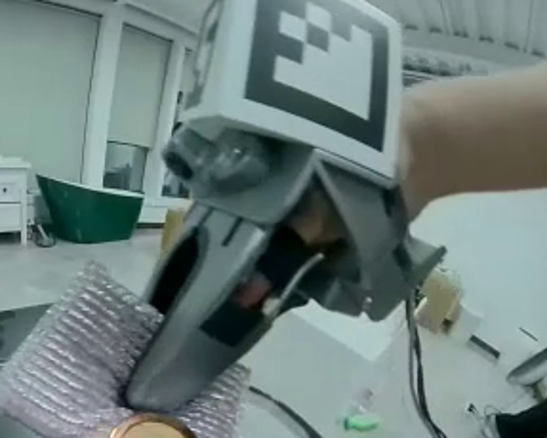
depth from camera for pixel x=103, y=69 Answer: 301.2 centimetres
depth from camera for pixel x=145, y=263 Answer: 249.3 centimetres
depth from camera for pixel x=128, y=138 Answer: 355.4 centimetres
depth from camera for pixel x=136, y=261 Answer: 247.7 centimetres
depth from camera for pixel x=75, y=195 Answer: 236.8 centimetres
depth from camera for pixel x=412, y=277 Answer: 15.3 centimetres
